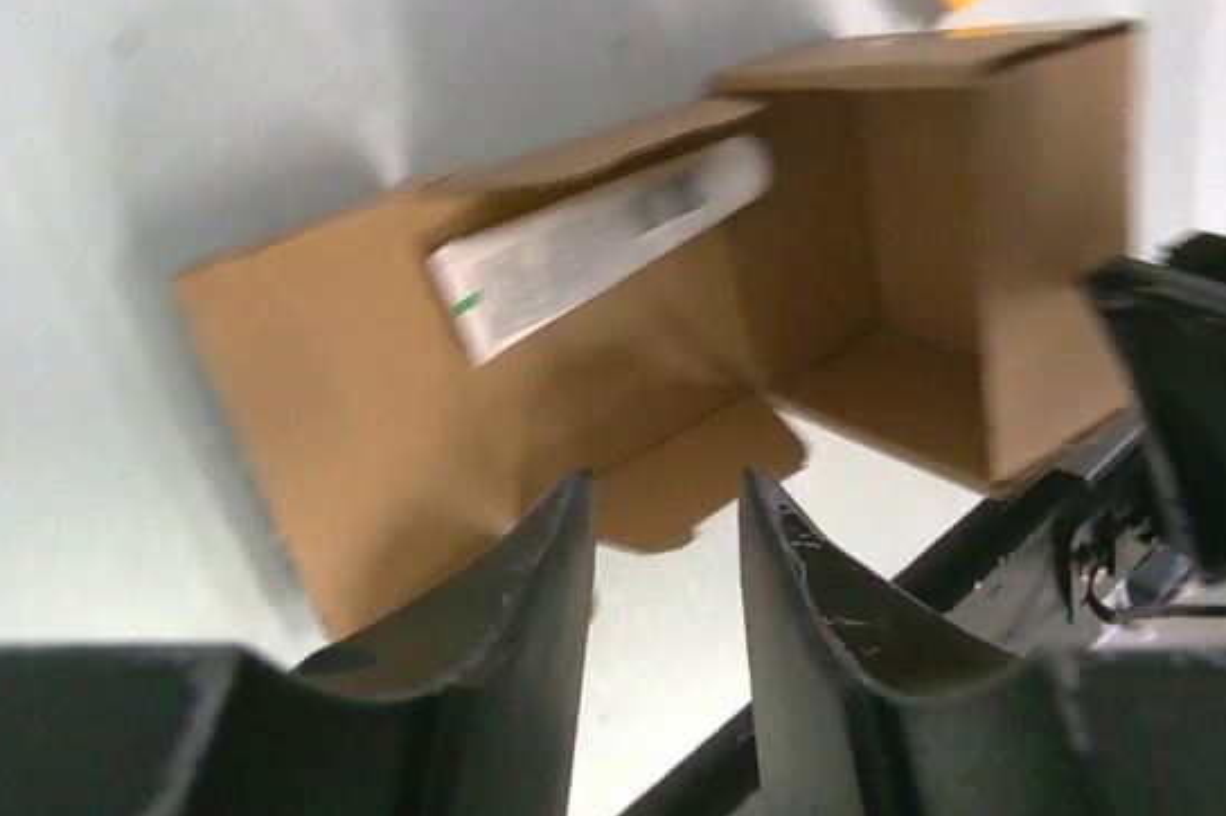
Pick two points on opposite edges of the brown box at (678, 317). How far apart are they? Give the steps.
Actual size: about 22.6 cm
Edge pixels: (230, 415), (1125, 221)
Size in the image = sqrt((1125 - 230)^2 + (415 - 221)^2) = 916 px
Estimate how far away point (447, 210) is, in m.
0.224
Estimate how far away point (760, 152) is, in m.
0.257
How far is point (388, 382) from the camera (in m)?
0.225
